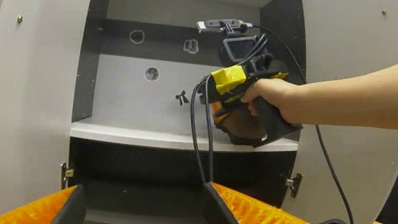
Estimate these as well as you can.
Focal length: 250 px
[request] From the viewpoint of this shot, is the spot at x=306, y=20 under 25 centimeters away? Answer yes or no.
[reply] no
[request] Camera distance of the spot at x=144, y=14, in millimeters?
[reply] 686 millimeters
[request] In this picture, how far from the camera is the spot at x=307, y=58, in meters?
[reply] 0.508 meters
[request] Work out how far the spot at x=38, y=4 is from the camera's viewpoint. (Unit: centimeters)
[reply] 20.8 centimeters
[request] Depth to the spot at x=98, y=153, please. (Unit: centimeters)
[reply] 64.4 centimeters
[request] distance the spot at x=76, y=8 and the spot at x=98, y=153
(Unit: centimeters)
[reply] 46.2 centimeters
